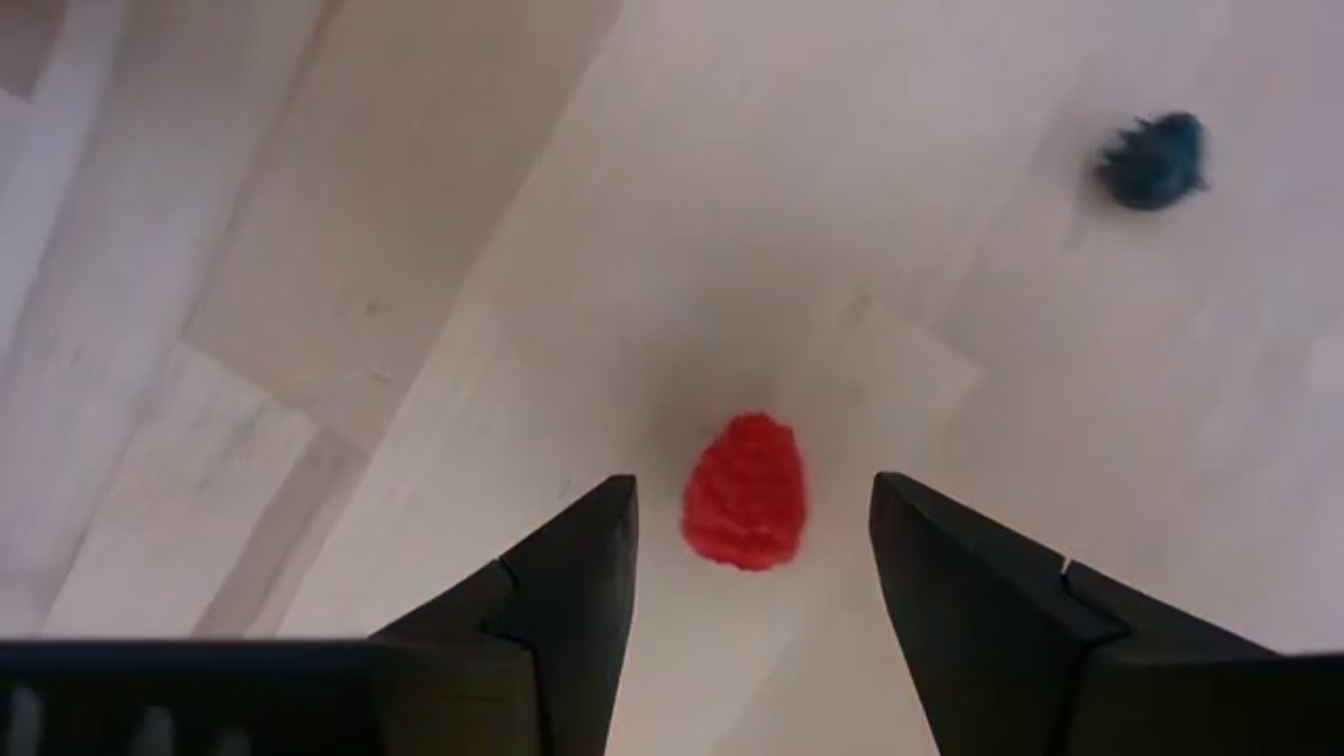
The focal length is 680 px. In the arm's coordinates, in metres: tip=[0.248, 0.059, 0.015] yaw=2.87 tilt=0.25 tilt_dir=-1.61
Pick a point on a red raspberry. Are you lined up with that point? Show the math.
Red raspberry: at (748, 490)
Where the gripper would land: (739, 485)
Offset right in the image ≈ 0.001 m
Offset up in the image ≈ -0.002 m
Image right, in the arm's axes = (cos(yaw), sin(yaw)) = (cos(2.87), sin(2.87)) = (-0.963, 0.268)
Image up, in the arm's axes = (-sin(yaw), cos(yaw)) = (-0.268, -0.963)
Move = offset right × image right + offset up × image up = 0.001 × (-0.963, 0.268) + (-0.002) × (-0.268, -0.963) = (0.000, 0.002) m
Target = tip + move = (0.248, 0.059) + (0.000, 0.002) = (0.248, 0.061) m
Distance to move = √(0.000² + 0.002²) = 0.002 m
Lined up (within 0.02 m)? 0.002 < 0.02, so yes
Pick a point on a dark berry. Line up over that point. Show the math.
Dark berry: at (1153, 160)
Where the gripper would land: (739, 485)
Offset right in the image ≈ 0.072 m
Offset up in the image ≈ 0.056 m
Image right, in the arm's axes = (cos(yaw), sin(yaw)) = (cos(2.87), sin(2.87)) = (-0.963, 0.268)
Image up, in the arm's axes = (-sin(yaw), cos(yaw)) = (-0.268, -0.963)
Move = offset right × image right + offset up × image up = 0.072 × (-0.963, 0.268) + 0.056 × (-0.268, -0.963) = (-0.084, -0.035) m
Target = tip + move = (0.248, 0.059) + (-0.084, -0.035) = (0.164, 0.024) m
Distance to move = √((-0.084)² + (-0.035)²) = 0.091 m
Already lined up (within 0.02 m)? 0.091 ≥ 0.02, so no
